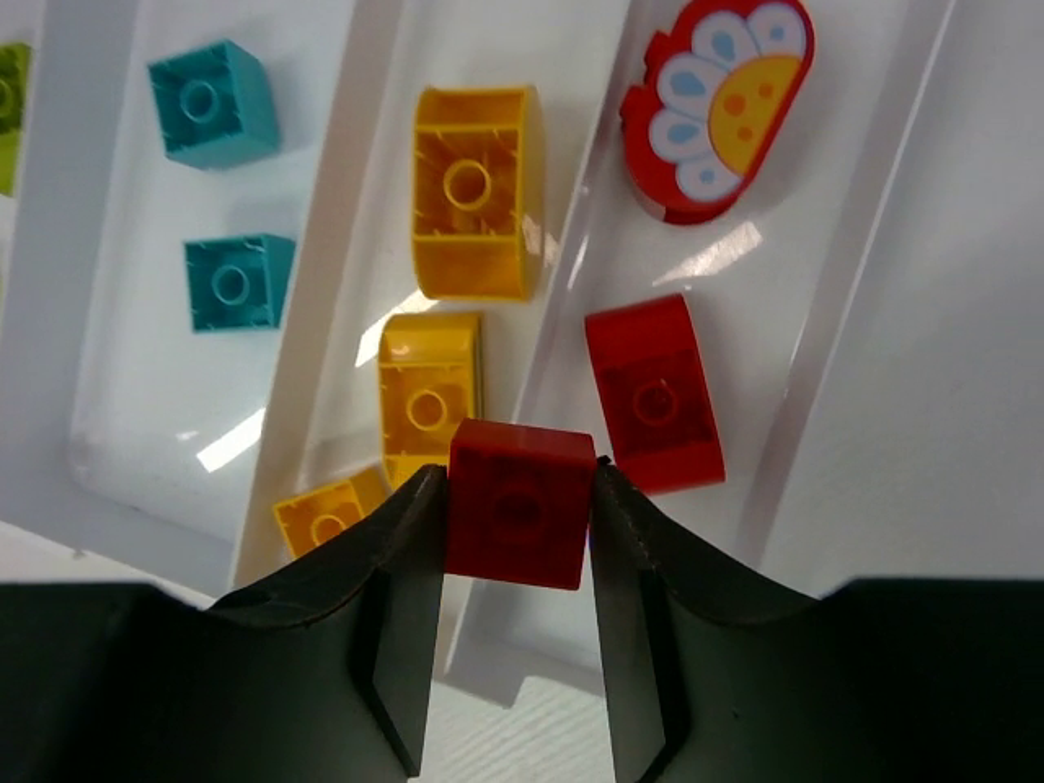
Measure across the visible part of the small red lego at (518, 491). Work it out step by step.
Real span ~ 3.5 cm
Edges: (507, 581), (527, 426)
Span in the image = sqrt((527 - 507)**2 + (581 - 426)**2) = 156 px
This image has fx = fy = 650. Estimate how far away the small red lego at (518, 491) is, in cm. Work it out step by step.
Depth = focal length * real span / span in the image = 650 * 3.5 / 156 = 14.6 cm
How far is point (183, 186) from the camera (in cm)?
23.8
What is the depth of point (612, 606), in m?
0.10
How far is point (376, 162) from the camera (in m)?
0.22
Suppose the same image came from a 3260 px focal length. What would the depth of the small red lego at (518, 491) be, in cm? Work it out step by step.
Depth = focal length * real span / span in the image = 3260 * 3.5 / 156 = 73.1 cm
